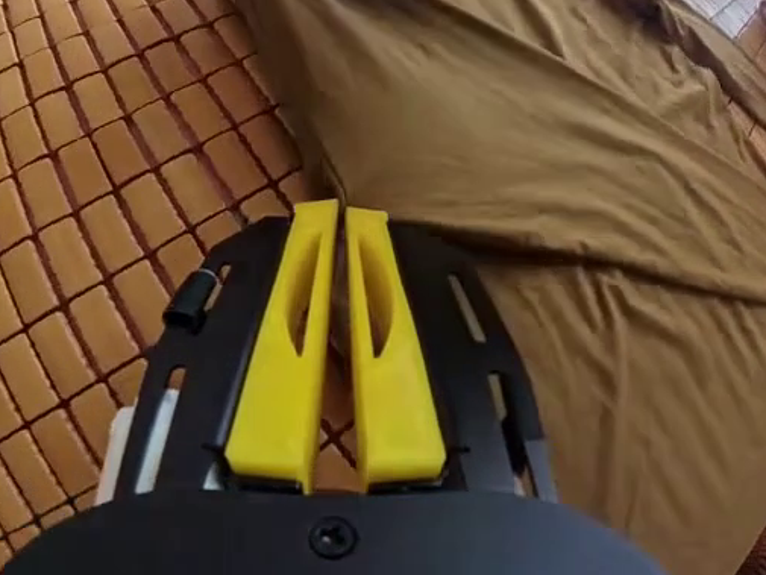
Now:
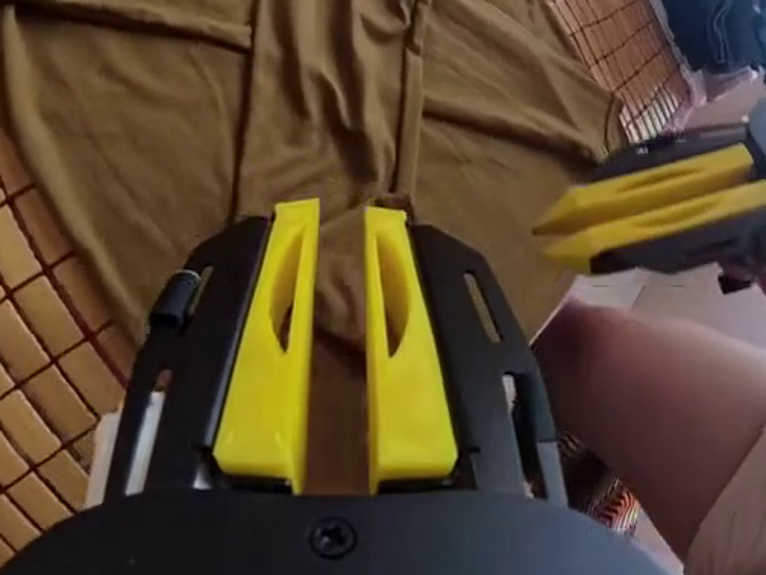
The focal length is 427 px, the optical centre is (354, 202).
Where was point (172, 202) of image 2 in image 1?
[580, 474]
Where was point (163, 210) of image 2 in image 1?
[573, 484]
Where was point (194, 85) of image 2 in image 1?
[577, 354]
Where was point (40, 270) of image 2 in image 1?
hidden
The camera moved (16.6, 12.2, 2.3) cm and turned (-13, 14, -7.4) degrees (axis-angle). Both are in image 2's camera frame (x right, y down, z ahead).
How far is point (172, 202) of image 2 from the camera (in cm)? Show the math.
Same point in image 1: (580, 474)
Lens distortion: too large to triangulate
Depth ≈ 23.8 cm
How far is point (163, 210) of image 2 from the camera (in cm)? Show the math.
Same point in image 1: (573, 484)
Lens distortion: too large to triangulate
Depth ≈ 23.5 cm
